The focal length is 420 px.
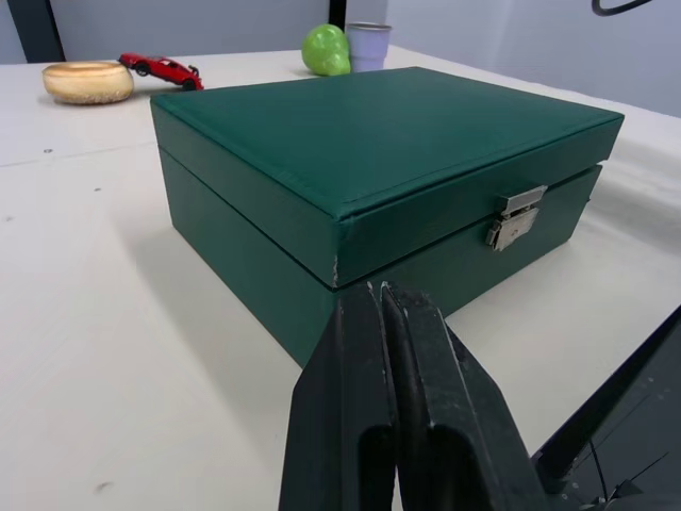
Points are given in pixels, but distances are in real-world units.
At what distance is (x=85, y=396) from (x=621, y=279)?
318mm

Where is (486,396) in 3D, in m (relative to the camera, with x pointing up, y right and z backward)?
(-0.022, 0.022, -0.063)

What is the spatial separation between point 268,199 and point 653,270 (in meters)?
0.278

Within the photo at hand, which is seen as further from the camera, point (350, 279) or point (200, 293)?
point (200, 293)

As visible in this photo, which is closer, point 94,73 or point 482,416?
point 482,416

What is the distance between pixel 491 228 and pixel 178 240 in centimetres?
19.5

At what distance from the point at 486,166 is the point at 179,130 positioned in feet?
0.485

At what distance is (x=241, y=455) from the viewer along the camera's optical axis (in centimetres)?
16.1

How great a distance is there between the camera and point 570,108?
25.3 cm

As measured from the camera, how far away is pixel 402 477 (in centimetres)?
6.2

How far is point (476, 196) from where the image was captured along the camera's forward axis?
178 millimetres

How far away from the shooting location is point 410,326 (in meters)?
0.071

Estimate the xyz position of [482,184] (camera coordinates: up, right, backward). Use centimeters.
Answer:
(2.9, 6.0, -17.8)

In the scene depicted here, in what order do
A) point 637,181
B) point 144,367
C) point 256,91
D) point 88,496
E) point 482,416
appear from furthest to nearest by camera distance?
point 637,181
point 256,91
point 144,367
point 88,496
point 482,416

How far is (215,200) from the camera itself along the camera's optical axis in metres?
0.201

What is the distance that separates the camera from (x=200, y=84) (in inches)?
21.28

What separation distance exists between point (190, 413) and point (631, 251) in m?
0.316

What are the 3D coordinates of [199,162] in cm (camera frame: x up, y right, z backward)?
(4.4, -6.9, -20.3)

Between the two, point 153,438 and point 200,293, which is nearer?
point 153,438

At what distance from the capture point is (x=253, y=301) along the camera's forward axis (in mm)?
217

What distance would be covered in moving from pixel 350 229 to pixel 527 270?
0.180 m

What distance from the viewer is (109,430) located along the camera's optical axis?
0.165 m

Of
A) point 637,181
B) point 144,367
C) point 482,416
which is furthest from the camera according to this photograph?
point 637,181
